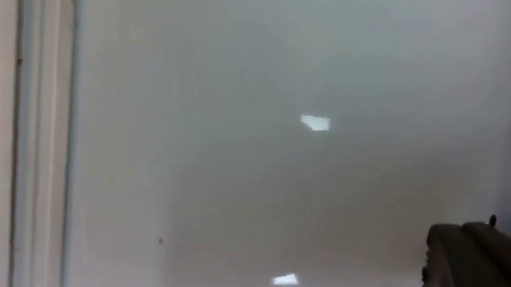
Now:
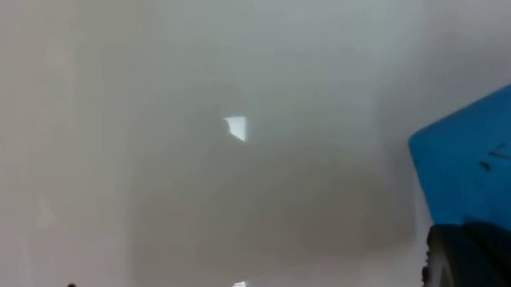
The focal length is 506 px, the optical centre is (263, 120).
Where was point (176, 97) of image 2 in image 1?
out of view
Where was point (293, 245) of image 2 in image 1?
out of view
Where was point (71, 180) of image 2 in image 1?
[496, 138]
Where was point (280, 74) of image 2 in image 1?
out of view
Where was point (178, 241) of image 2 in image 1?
out of view
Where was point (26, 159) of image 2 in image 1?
[472, 115]
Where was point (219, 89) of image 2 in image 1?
out of view
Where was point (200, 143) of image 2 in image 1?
out of view
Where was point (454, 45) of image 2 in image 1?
out of view
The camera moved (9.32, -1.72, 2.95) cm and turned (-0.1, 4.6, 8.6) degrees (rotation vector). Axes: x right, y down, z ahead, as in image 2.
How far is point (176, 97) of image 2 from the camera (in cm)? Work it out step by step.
Match in image 1: out of view, so can't triangulate
Depth ≈ 11.9 cm
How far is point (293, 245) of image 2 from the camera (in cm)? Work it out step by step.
Match in image 1: out of view, so can't triangulate
Depth ≈ 13.2 cm
